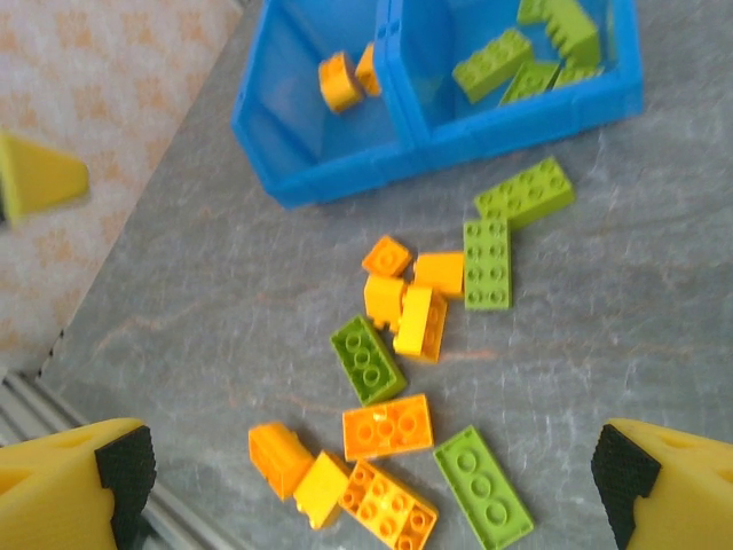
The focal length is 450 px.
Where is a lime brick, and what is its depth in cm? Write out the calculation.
Location: (541, 189)
Edge pixels: (489, 218), (566, 176)
Span in pixels = √((566 - 489)² + (218 - 176)²) = 88 px
Actual span ≈ 5.9 cm
Distance = focal length · actual span / span in pixels = 450 · 5.9 / 88 = 30.2 cm
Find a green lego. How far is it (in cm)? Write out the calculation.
Location: (495, 63)
Edge pixels: (483, 48), (506, 80)
Span in pixels = √((506 - 483)² + (80 - 48)²) = 39 px
Actual span ≈ 3.6 cm
Distance = focal length · actual span / span in pixels = 450 · 3.6 / 39 = 41.5 cm
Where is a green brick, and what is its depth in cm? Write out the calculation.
Location: (499, 520)
Edge pixels: (459, 503), (506, 475)
Span in pixels = √((506 - 459)² + (503 - 475)²) = 55 px
Actual span ≈ 3.4 cm
Distance = focal length · actual span / span in pixels = 450 · 3.4 / 55 = 27.8 cm
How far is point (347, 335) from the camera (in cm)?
35.2
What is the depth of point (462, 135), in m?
0.330
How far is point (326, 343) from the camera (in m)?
0.379
